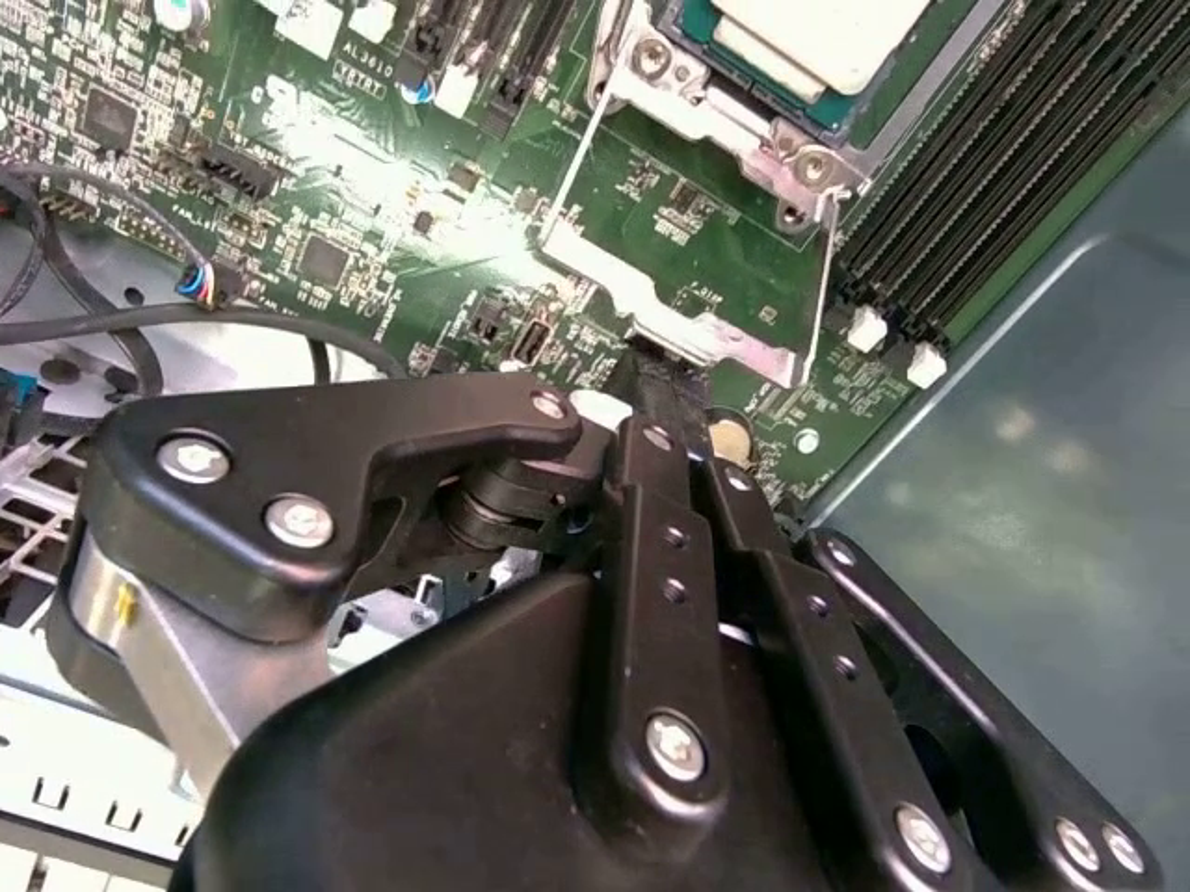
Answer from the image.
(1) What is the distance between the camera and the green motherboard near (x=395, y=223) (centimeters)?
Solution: around 19.2 cm
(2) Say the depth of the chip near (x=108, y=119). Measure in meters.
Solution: around 0.179 m
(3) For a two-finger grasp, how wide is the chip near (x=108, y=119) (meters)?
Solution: around 0.012 m
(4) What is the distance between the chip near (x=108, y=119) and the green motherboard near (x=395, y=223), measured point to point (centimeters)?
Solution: around 7.2 cm
